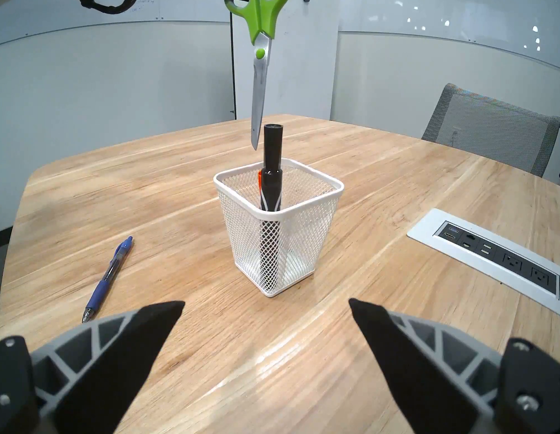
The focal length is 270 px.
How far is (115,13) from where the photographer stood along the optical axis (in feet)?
0.785

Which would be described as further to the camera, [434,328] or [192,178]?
[192,178]

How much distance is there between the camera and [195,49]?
1906 millimetres

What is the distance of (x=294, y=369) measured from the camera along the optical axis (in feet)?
0.684

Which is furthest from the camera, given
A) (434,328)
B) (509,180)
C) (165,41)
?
(165,41)

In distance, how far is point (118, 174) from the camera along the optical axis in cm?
54.6

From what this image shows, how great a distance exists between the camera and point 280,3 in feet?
0.783

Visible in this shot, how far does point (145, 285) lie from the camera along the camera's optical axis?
0.279m

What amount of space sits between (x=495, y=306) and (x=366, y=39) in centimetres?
289.3

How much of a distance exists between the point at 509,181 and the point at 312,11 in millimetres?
2340

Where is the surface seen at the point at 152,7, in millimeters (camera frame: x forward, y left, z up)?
(1579, 830, 1400)

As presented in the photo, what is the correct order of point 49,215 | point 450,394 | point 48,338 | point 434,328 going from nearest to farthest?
1. point 450,394
2. point 434,328
3. point 48,338
4. point 49,215

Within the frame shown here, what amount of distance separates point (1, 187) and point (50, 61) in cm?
83.5

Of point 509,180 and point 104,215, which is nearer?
point 104,215

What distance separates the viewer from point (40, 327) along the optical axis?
21.7 centimetres

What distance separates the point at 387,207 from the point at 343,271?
0.623ft

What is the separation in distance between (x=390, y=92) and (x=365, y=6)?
0.839m

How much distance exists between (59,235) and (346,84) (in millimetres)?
2978

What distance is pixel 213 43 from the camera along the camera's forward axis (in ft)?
6.499

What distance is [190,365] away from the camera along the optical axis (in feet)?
0.675

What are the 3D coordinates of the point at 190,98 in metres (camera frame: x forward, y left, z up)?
(2.029, 0.684, 0.922)

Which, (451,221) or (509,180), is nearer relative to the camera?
(451,221)

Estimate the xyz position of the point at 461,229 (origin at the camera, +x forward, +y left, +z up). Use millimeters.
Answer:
(398, -278, -17)
